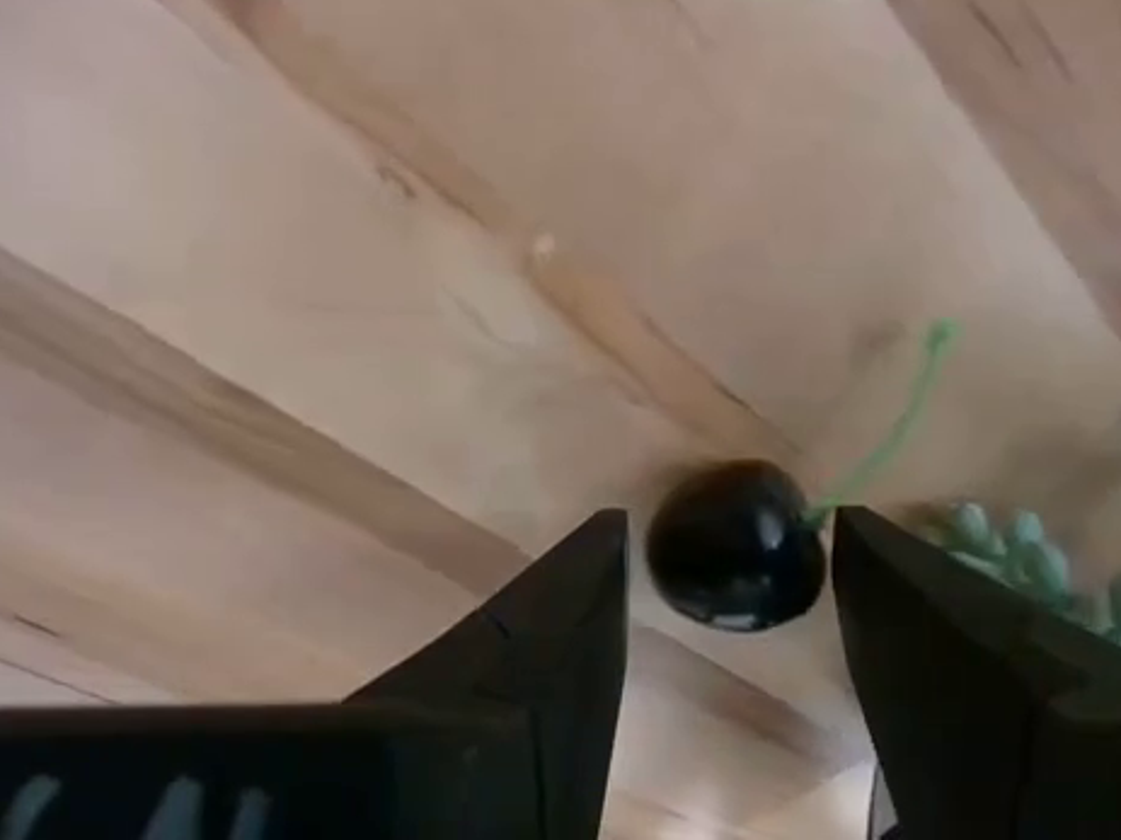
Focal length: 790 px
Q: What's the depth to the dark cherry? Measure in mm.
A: 112
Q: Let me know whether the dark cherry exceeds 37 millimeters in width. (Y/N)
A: N
